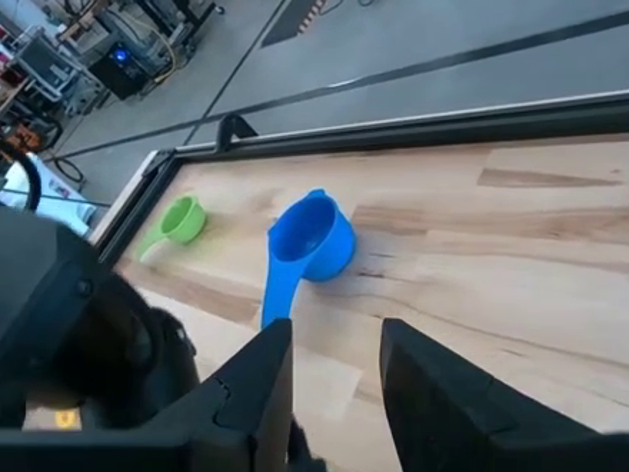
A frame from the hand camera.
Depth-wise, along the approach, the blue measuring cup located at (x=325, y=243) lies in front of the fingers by 28.5 centimetres.
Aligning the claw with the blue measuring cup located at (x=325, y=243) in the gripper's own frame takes 1.5 centimetres right and 7.0 centimetres down.
